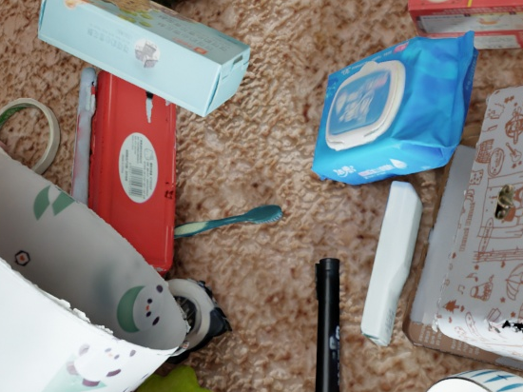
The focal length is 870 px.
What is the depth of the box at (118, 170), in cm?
80.0
